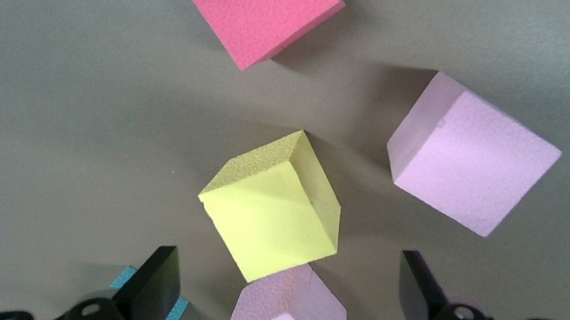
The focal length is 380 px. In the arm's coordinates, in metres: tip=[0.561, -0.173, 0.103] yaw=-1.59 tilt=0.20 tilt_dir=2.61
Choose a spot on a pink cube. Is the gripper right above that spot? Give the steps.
Pink cube: at (287, 314)
Going straight down, the gripper lands at: (304, 215)
Gap right in the picture ≈ -0.013 m
Gap up in the picture ≈ -0.072 m
Picture right, in the arm's axes = (cos(yaw), sin(yaw)) = (cos(-1.59), sin(-1.59)) = (-0.019, -1.000)
Picture up, in the arm's axes = (-sin(yaw), cos(yaw)) = (1.000, -0.019)
Move = gap right * picture right + gap up * picture up = -0.013 * (-0.019, -1.000) + (-0.072) * (1.000, -0.019) = (-0.072, 0.014) m
New position = tip + move = (0.561, -0.173) + (-0.072, 0.014) = (0.489, -0.159) m
Distance to move = sqrt((-0.072)^2 + 0.014^2) = 0.073 m
Lined up (within 0.02 m)? 0.073 >= 0.02, so no
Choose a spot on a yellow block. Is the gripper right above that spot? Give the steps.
Yellow block: at (270, 203)
Going straight down, the gripper lands at: (304, 215)
Gap right in the picture ≈ -0.019 m
Gap up in the picture ≈ 0.007 m
Picture right, in the arm's axes = (cos(yaw), sin(yaw)) = (cos(-1.59), sin(-1.59)) = (-0.019, -1.000)
Picture up, in the arm's axes = (-sin(yaw), cos(yaw)) = (1.000, -0.019)
Move = gap right * picture right + gap up * picture up = -0.019 * (-0.019, -1.000) + 0.007 * (1.000, -0.019) = (0.007, 0.019) m
New position = tip + move = (0.561, -0.173) + (0.007, 0.019) = (0.568, -0.154) m
Distance to move = sqrt(0.007^2 + 0.019^2) = 0.02025 m
Lined up (within 0.02 m)? 0.02025 >= 0.02, so no
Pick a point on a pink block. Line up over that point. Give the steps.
Pink block: at (460, 154)
Going straight down, the gripper lands at: (304, 215)
Gap right in the picture ≈ 0.081 m
Gap up in the picture ≈ 0.039 m
Picture right, in the arm's axes = (cos(yaw), sin(yaw)) = (cos(-1.59), sin(-1.59)) = (-0.019, -1.000)
Picture up, in the arm's axes = (-sin(yaw), cos(yaw)) = (1.000, -0.019)
Move = gap right * picture right + gap up * picture up = 0.081 * (-0.019, -1.000) + 0.039 * (1.000, -0.019) = (0.037, -0.082) m
New position = tip + move = (0.561, -0.173) + (0.037, -0.082) = (0.598, -0.255) m
Distance to move = sqrt(0.037^2 + (-0.082)^2) = 0.090 m
Lined up before moving (within 0.02 m)? 0.090 >= 0.02, so no
